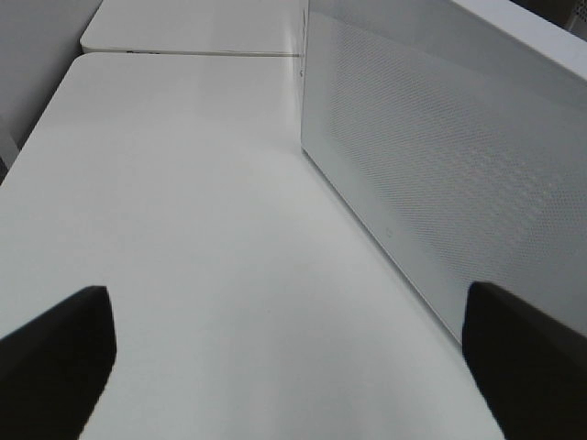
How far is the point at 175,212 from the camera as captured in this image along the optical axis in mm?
465

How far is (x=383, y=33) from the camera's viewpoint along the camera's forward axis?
326 mm

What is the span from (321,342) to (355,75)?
0.726ft

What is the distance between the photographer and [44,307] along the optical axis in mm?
392

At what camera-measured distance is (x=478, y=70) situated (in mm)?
256

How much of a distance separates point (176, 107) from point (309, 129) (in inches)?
7.79

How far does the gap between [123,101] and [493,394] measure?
0.586 m

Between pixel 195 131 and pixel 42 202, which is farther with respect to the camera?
pixel 195 131

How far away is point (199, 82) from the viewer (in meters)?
0.624

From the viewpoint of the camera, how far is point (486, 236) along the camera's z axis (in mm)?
294

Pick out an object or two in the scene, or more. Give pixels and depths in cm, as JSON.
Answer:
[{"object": "open door", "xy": [440, 175], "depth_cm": 31.7}]

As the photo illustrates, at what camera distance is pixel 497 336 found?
105 mm

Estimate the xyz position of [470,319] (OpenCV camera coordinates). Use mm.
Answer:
(46, 31, 118)

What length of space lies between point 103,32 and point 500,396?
0.769 m

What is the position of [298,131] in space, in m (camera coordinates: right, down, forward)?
(0.008, -0.084, 0.552)

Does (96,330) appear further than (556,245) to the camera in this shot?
No

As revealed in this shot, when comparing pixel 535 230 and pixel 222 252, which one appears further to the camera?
pixel 222 252

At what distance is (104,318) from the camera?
11.4 cm
